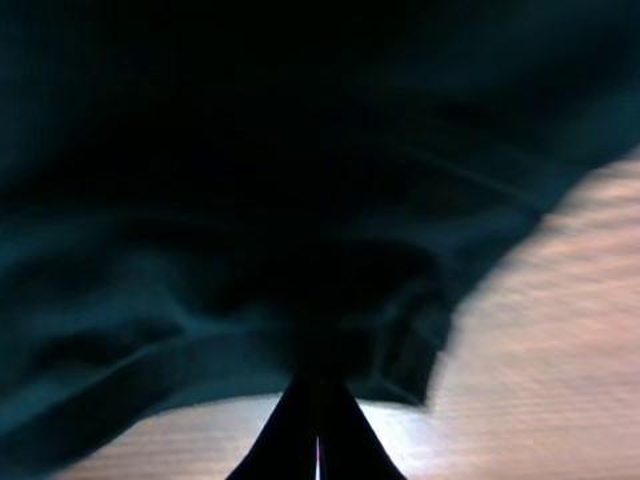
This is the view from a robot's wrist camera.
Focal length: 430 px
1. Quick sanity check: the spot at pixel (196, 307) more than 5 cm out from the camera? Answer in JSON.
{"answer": true}
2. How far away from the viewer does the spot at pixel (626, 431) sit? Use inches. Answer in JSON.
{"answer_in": 6.4}
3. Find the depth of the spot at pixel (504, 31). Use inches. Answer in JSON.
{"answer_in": 3.1}
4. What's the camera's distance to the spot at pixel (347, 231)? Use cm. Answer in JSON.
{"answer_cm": 10.2}
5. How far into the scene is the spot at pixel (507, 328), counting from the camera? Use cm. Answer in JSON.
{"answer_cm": 12.5}
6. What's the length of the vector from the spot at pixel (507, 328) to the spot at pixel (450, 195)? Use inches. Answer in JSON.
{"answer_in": 2.1}
